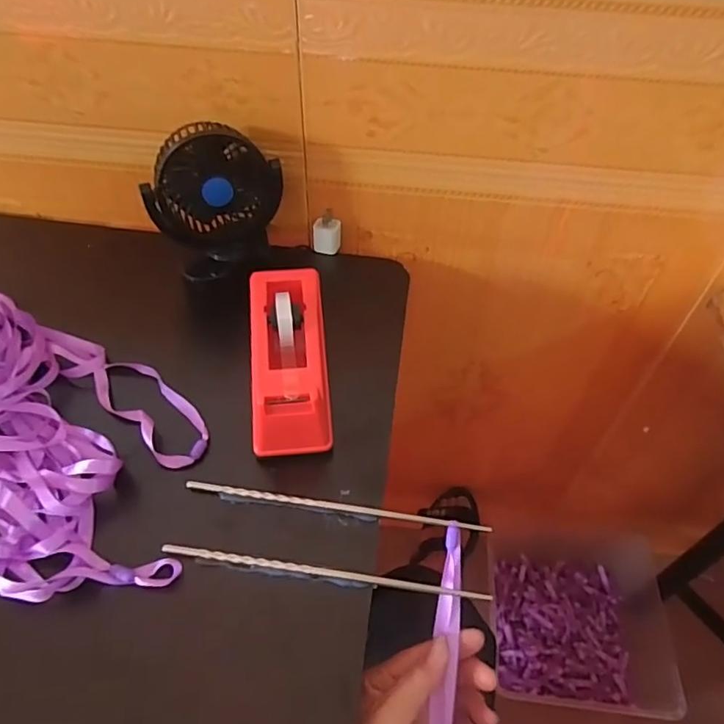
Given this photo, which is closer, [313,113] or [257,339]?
[257,339]

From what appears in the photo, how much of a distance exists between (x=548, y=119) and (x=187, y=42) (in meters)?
0.330

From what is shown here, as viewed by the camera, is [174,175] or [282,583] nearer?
[282,583]

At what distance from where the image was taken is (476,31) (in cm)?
45.0

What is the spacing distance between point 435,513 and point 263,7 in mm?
814

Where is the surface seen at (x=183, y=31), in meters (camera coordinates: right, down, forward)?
(-0.155, -0.288, 0.476)

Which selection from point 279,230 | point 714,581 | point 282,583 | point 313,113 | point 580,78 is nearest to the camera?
point 282,583

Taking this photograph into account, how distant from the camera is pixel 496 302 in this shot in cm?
66.1

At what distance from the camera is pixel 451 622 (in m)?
0.370

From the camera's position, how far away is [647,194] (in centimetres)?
55.0

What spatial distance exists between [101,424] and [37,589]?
0.438 feet

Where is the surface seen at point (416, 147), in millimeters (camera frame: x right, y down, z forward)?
(54, -210, 534)

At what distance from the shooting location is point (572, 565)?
43.75 inches

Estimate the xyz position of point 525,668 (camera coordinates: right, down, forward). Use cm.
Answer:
(29.5, 55.2, 98.8)

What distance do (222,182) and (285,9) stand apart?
152mm

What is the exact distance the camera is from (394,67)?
47.4 cm

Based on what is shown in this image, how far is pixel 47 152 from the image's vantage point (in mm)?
590

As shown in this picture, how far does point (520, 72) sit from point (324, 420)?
34.2cm

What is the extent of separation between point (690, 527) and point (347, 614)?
34.05 inches

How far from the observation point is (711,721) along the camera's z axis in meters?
1.121

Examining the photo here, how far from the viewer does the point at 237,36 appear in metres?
0.474

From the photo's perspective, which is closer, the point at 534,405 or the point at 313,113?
the point at 313,113

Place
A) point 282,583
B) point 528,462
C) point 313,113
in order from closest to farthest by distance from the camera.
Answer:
point 282,583
point 313,113
point 528,462
